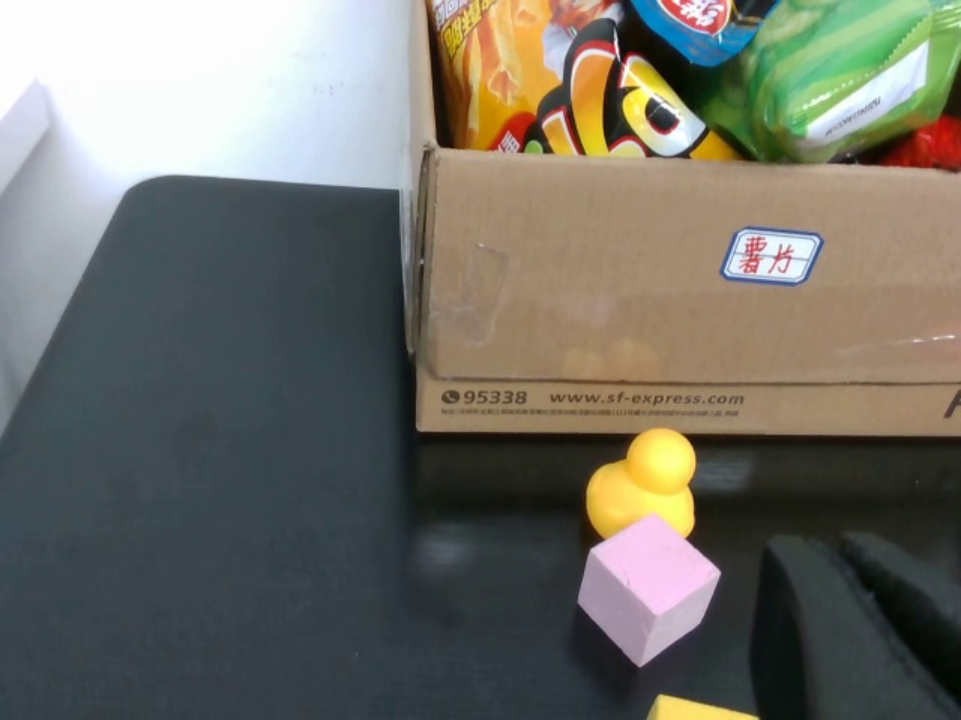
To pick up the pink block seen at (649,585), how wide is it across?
4.9 cm

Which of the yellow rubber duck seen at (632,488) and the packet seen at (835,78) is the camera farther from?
The yellow rubber duck

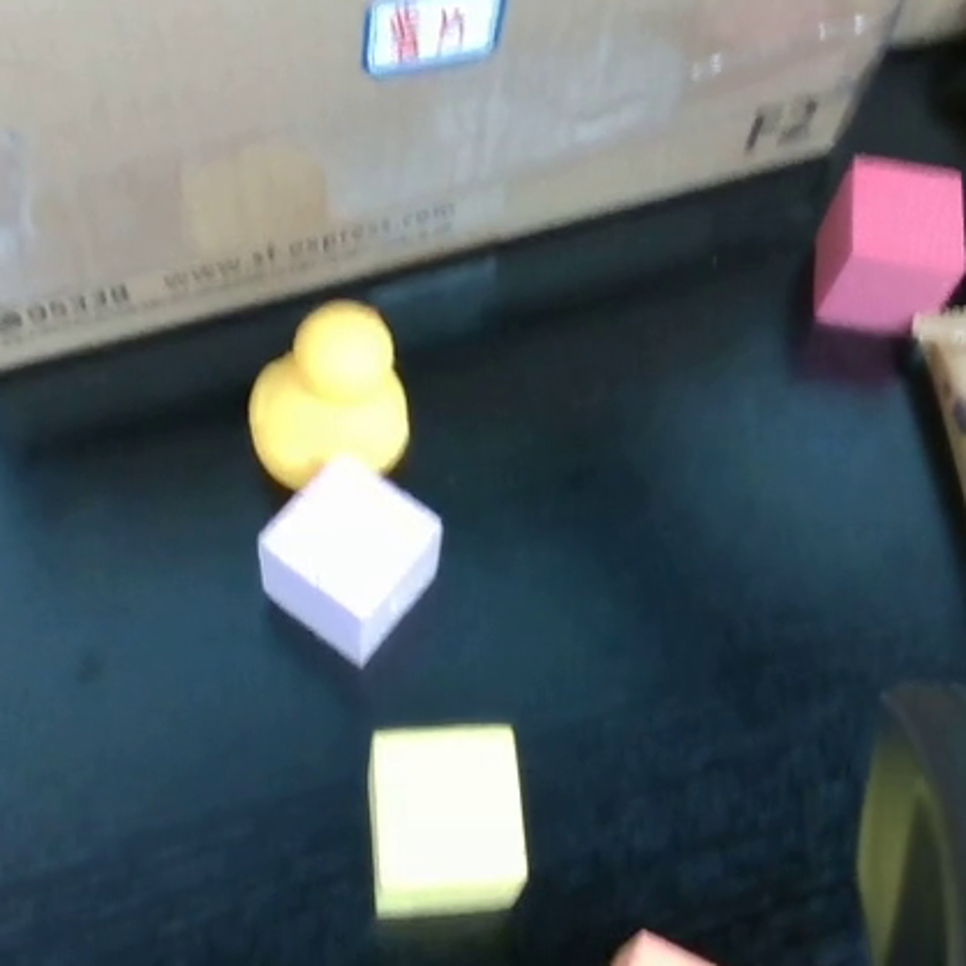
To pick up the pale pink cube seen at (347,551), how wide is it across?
4.6 cm

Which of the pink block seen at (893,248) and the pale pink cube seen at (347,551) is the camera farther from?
The pink block

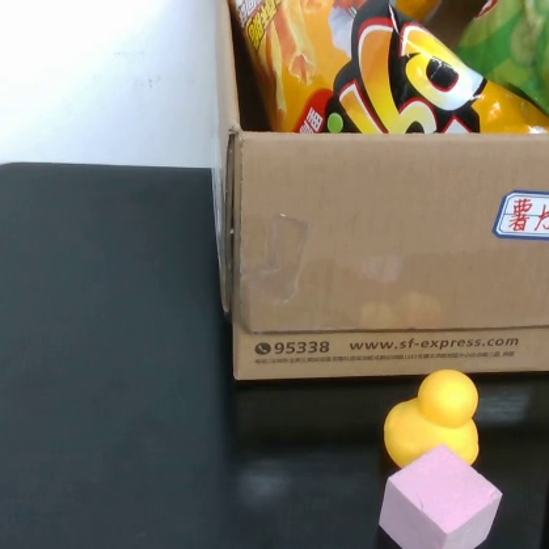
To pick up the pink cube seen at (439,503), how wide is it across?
4.8 cm

